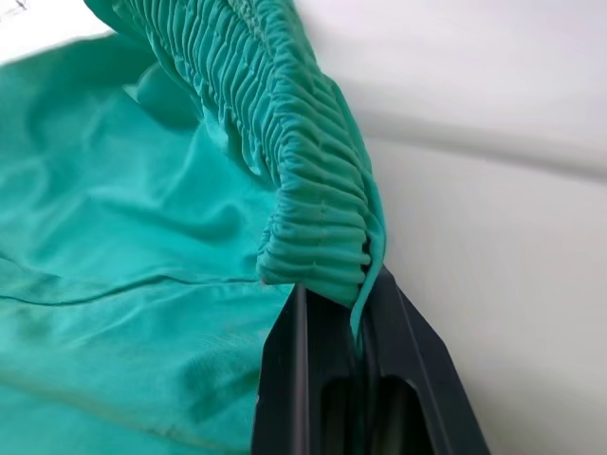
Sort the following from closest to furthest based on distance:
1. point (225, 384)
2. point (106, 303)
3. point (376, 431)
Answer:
point (376, 431) < point (225, 384) < point (106, 303)

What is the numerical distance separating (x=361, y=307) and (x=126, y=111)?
0.184 meters

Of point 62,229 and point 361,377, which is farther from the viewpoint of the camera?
point 62,229

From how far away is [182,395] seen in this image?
9.3cm

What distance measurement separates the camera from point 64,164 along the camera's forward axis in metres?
0.194

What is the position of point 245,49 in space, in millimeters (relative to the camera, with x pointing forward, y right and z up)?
(89, -14, 43)

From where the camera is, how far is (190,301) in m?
0.115

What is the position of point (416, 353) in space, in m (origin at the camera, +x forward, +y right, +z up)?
(0.062, 0.019, -0.021)

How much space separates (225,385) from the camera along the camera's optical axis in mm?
90

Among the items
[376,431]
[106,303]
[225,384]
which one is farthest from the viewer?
[106,303]

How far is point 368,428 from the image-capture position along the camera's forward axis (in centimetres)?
6.4

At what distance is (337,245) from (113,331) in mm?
91

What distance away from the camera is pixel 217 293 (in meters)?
0.115

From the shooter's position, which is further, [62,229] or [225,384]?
[62,229]

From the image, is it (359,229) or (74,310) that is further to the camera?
(74,310)

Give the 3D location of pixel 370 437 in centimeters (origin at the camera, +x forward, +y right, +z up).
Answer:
(6.4, 1.2, -3.6)

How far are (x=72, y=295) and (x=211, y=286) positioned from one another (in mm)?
65

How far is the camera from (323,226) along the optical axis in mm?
67

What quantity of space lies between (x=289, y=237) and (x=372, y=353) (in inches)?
0.94

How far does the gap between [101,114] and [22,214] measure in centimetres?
6.5

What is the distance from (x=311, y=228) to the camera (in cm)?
6.6

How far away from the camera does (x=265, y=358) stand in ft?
0.206

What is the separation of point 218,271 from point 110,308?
0.041 meters
